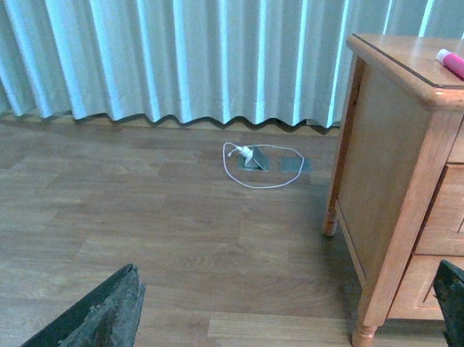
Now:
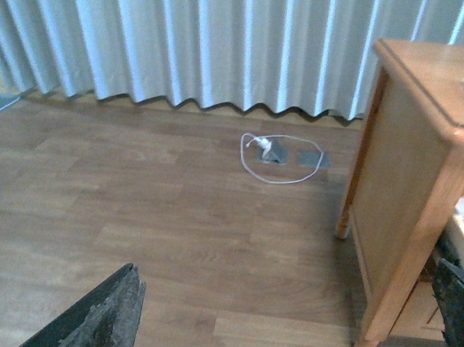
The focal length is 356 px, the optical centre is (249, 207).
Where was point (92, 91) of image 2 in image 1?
[70, 112]
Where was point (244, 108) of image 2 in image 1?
[224, 122]
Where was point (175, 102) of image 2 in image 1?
[154, 119]
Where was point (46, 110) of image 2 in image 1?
[22, 131]
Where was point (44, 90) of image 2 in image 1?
[18, 113]
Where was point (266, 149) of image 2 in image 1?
[248, 157]
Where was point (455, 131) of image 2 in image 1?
[436, 92]
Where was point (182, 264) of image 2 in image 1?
[171, 270]
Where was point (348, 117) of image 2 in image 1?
[326, 125]
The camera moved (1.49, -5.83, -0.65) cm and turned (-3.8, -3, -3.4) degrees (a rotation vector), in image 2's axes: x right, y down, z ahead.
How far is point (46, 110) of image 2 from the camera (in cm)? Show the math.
Match in image 1: (22, 131)
Lens distortion: small
Without the rotation = (22, 131) rotated by (3.8, 3, 3.4) degrees = (49, 96)
Disparity in y = 96 − 110 = -14 px
Pixels from centre = 96 − 207 = -111 px
Depth = (focal length × move down − pixels from centre × move ahead) / disparity = (356 × (-5.83) − (-111) × (-0.65)) / (-14) = (-2075.48 − 72.15) / (-14) = -2147.63 / (-14) = 153.4 cm
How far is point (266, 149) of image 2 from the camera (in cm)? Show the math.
Match in image 1: (248, 157)
Lens distortion: small
Without the rotation = (248, 157) rotated by (3.8, 3, 3.4) degrees = (270, 133)
Disparity in y = 133 − 149 = -16 px
Pixels from centre = 133 − 207 = -74 px
Depth = (focal length × move down − pixels from centre × move ahead) / disparity = (356 × (-5.83) − (-74) × (-0.65)) / (-16) = (-2075.48 − 48.1) / (-16) = -2123.58 / (-16) = 132.7 cm
